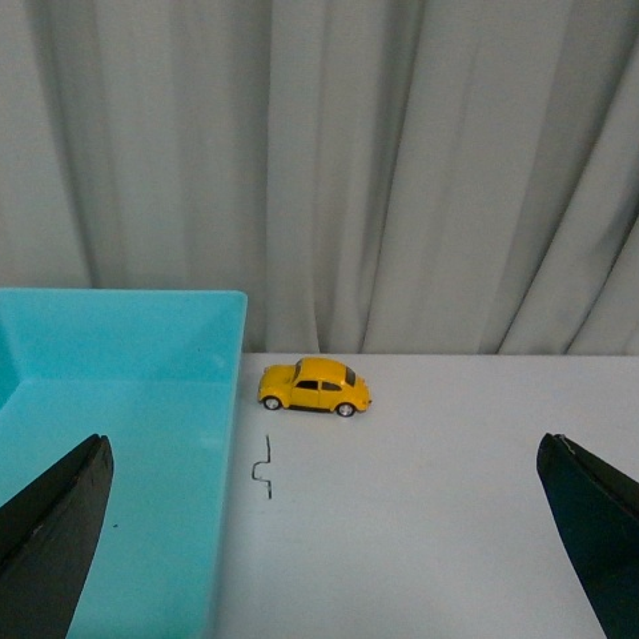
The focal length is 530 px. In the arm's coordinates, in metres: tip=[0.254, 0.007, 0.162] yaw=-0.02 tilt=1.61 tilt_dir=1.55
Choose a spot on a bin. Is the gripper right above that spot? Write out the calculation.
Bin: at (44, 441)
Where the gripper would land: below the picture
Gap right in the picture: about -0.201 m
Gap up in the picture: about 0.289 m
Picture right, in the arm's axes = (cos(yaw), sin(yaw)) = (cos(-0.02), sin(-0.02)) = (1.000, -0.020)
Picture up, in the arm's axes = (-sin(yaw), cos(yaw)) = (0.020, 1.000)
Move = gap right * picture right + gap up * picture up = -0.201 * (1.000, -0.020) + 0.289 * (0.020, 1.000) = (-0.195, 0.293) m
Target = tip + move = (0.254, 0.007) + (-0.195, 0.293) = (0.059, 0.300) m
Distance to move = sqrt((-0.195)^2 + 0.293^2) = 0.352 m
Lined up (within 0.02 m)? 0.352 >= 0.02, so no
